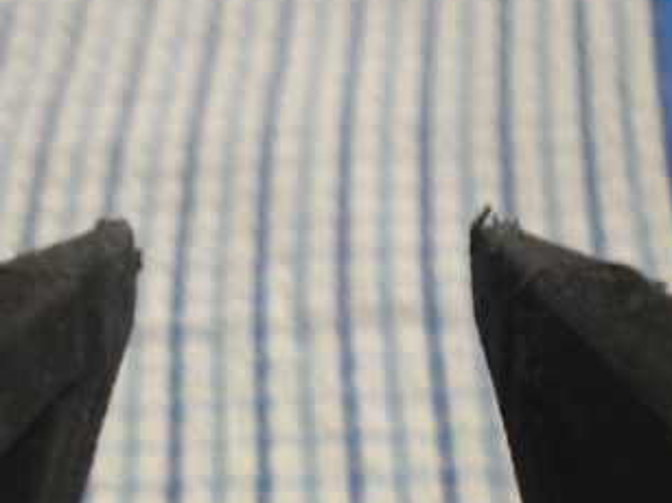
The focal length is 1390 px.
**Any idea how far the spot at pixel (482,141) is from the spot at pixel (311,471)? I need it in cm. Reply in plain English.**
Straight-line distance, the spot at pixel (482,141) to the spot at pixel (311,471): 13.7 cm.

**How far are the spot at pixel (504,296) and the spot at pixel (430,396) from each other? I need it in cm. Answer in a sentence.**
The spot at pixel (504,296) and the spot at pixel (430,396) are 27.8 cm apart.

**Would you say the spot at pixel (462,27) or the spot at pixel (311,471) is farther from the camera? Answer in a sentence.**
Of the pair the spot at pixel (462,27) and the spot at pixel (311,471), the one farther out is the spot at pixel (462,27).

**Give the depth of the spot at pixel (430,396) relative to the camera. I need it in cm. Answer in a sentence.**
In this image, the depth of the spot at pixel (430,396) is roughly 42.1 cm.

